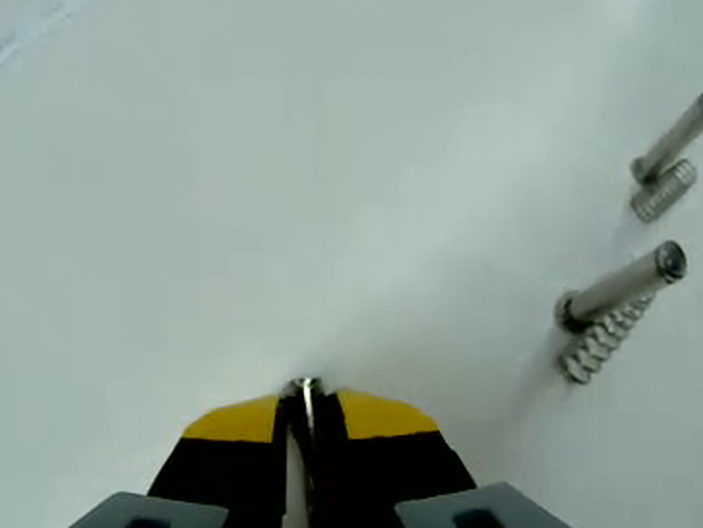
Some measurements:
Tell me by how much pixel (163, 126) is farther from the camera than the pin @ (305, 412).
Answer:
1.6 inches, approximately.
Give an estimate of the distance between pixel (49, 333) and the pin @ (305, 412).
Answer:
It comes to 4.0 inches.
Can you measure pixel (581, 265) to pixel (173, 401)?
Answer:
6.2 inches
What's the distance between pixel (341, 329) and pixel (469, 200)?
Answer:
Approximately 2.7 inches.
